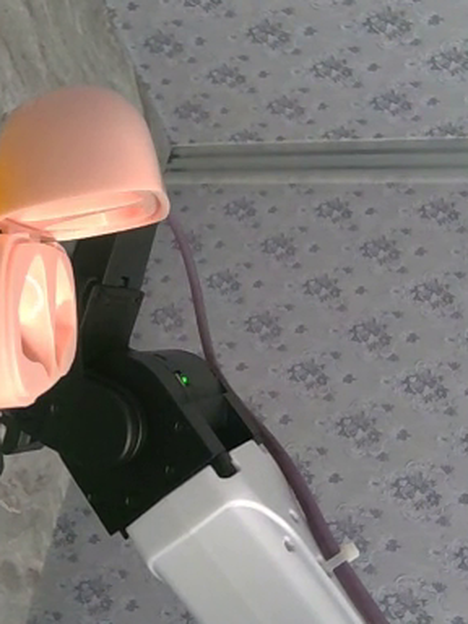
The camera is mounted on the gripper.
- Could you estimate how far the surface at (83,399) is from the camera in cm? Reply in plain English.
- Roughly 24.8 centimeters from the viewpoint.
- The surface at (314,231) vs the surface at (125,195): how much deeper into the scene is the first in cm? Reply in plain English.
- It's 77.3 centimeters farther away.
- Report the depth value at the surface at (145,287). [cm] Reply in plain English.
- Its depth is about 87.3 centimeters.
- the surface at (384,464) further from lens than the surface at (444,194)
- No
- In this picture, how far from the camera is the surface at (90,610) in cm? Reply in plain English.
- Around 68.8 centimeters.
